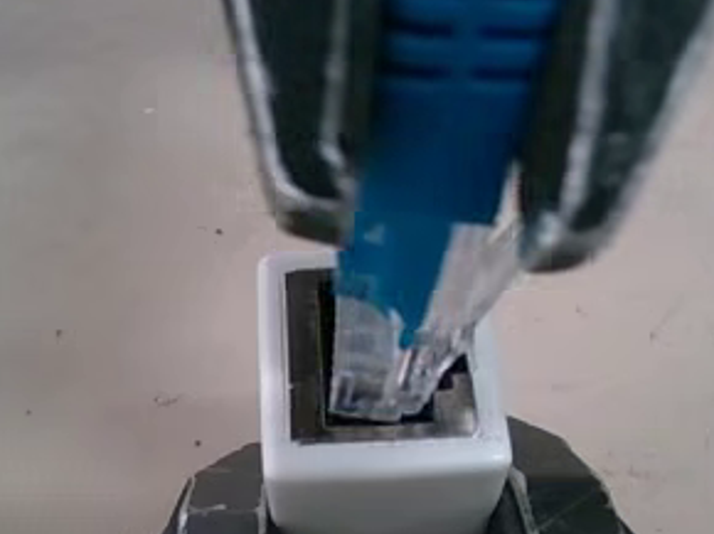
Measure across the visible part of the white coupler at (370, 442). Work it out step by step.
Actual size: about 1.9 cm
Edges: (262, 442), (510, 442)
Size in pixels = 510 - 262 = 248 px
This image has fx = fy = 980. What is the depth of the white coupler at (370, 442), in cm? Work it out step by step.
Distance = focal length * actual size / size in pixels = 980 * 1.9 / 248 = 7.5 cm
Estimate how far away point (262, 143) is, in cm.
5.5
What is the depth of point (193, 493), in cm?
8.0
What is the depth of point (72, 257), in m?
0.128
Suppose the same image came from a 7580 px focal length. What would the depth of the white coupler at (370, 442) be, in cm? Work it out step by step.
Distance = focal length * actual size / size in pixels = 7580 * 1.9 / 248 = 58.1 cm
